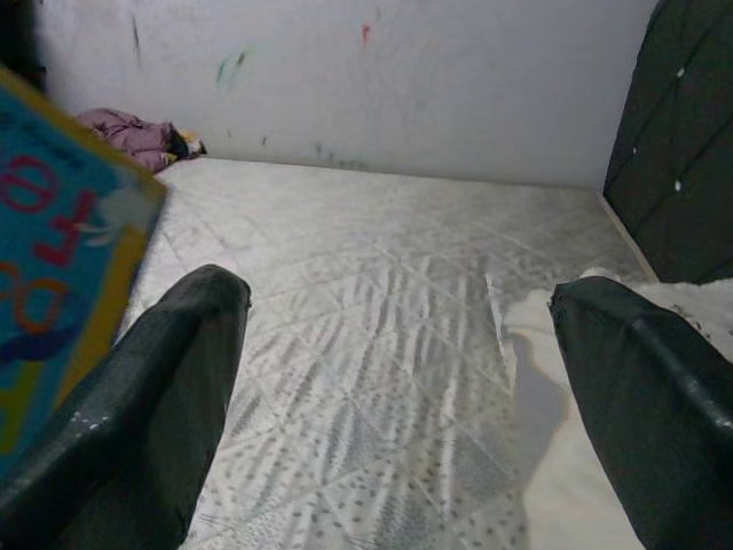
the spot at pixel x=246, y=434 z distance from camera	23.0 in.
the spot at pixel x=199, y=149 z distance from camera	62.5 in.
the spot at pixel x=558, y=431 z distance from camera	17.6 in.
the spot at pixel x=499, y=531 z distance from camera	19.2 in.
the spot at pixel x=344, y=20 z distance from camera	52.0 in.
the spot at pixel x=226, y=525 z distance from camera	19.1 in.
